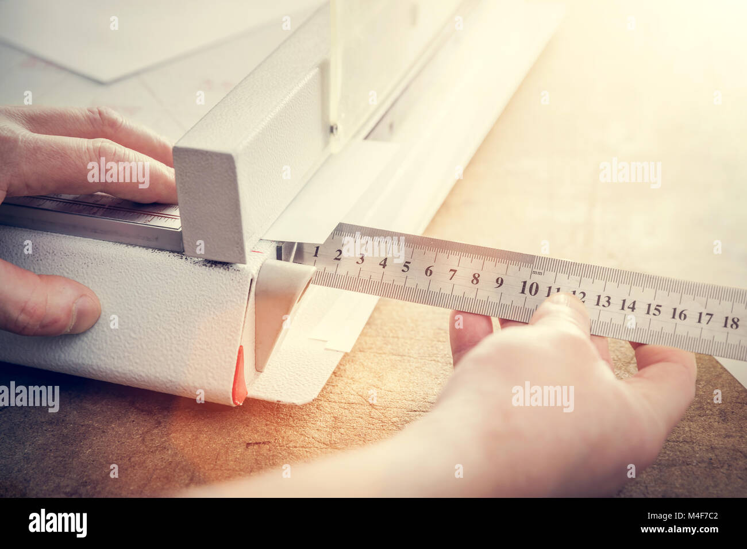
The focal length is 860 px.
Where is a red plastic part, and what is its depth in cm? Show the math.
Location: (239, 380)
Edge pixels: (238, 405), (241, 345)
Size in pixels = √((241 - 238)² + (405 - 345)²) = 60 px
True size ≈ 2.5 cm
Distance = focal length × true size / size in pixels = 860 × 2.5 / 60 = 35.8 cm
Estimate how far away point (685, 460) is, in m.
0.358
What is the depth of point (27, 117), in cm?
38.2
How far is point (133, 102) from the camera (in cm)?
47.1
